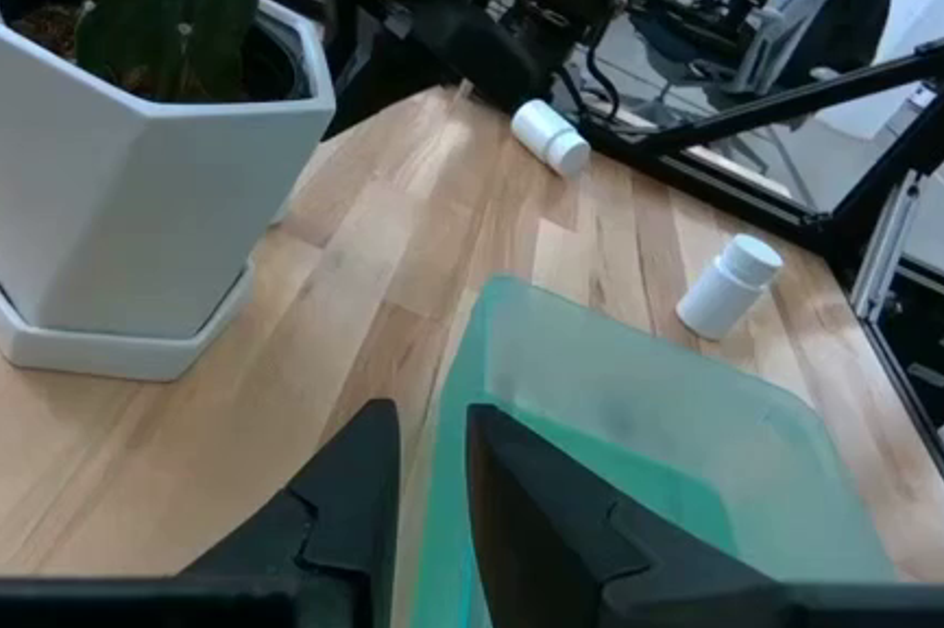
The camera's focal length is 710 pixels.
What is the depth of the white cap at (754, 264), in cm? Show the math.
Real size ~ 3.8 cm
Endpoints: (731, 240), (771, 281)
Size in pixels = sqrt((771 - 731)**2 + (281 - 240)**2) = 57 px
Distance = focal length * real size / size in pixels = 710 * 3.8 / 57 = 47.3 cm
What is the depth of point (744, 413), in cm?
36.6
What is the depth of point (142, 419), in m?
0.293
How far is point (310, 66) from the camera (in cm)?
27.6
